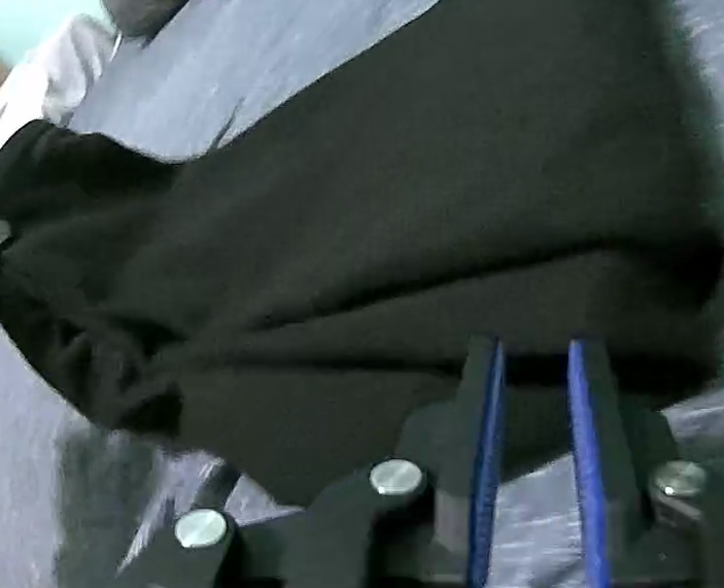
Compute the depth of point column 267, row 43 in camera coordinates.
about 21.7 inches
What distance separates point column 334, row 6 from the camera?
about 19.5 inches
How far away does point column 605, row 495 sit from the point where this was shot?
about 3.0 inches
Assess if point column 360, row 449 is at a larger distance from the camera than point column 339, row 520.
yes
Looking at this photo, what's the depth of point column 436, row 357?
about 6.6 inches
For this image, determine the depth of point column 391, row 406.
about 7.2 inches
